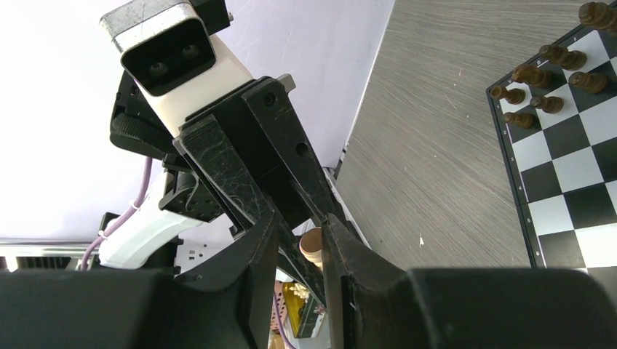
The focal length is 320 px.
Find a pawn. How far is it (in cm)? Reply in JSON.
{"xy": [547, 103], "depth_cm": 28.0}
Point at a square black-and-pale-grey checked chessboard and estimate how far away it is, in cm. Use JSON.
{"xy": [559, 154], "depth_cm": 28.2}
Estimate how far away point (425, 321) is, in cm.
3.1
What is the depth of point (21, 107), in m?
0.598
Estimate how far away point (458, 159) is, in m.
0.416
